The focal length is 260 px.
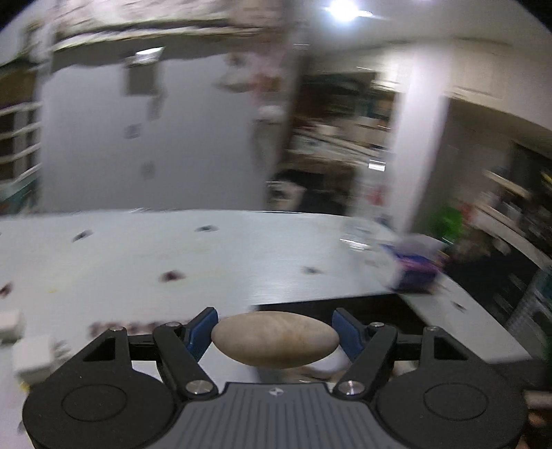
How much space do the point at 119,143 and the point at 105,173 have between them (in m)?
0.14

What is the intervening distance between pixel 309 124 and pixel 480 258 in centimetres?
242.3

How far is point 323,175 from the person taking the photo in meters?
1.18

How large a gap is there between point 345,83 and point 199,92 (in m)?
2.17

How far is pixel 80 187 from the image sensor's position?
33.52 inches

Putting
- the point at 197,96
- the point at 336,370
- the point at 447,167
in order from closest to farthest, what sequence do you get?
the point at 336,370 → the point at 197,96 → the point at 447,167

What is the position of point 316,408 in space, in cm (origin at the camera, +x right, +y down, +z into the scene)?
(1.0, 3.7, 5.3)

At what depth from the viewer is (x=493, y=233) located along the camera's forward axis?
1106mm

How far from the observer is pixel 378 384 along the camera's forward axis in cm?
6.6

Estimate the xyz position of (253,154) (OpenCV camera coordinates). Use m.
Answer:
(-0.099, -0.436, 1.099)

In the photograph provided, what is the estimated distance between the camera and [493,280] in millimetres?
1098

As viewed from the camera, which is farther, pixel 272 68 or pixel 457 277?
pixel 457 277

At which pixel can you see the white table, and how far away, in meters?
(138, 263), 0.359 meters

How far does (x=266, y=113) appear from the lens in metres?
0.98

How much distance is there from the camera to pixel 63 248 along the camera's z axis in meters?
0.34

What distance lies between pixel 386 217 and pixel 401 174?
35.1 centimetres

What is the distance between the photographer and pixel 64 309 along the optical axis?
0.24 metres
